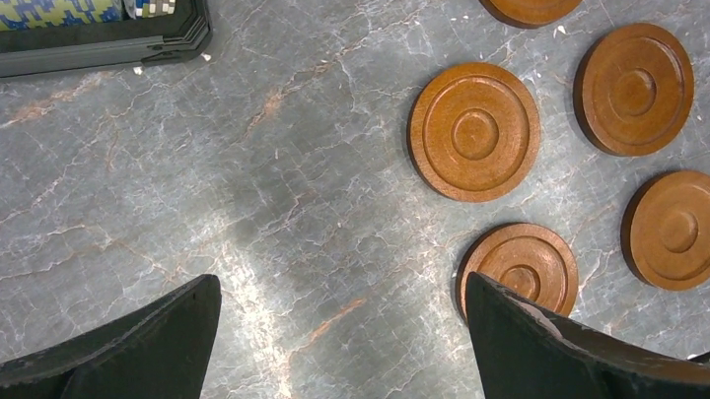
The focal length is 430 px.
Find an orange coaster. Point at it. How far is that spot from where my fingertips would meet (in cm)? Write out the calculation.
Where the fingertips would meet: at (340, 282), depth ~ 14.9 cm
Orange coaster: at (473, 123), depth ~ 34.0 cm
Ahead = object depth - fingertip depth = 34.0 - 14.9 = 19.1 cm
Right of the fingertips ~ 10.4 cm
Down from the fingertips ~ -10.3 cm
Distance = sqrt(ahead**2 + right**2 + down**2) = sqrt(19.1**2 + 10.4**2 + (-10.3)**2) = 24.1 cm
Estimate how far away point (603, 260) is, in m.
0.382
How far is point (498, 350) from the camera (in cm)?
11.6
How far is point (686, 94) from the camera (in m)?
0.366
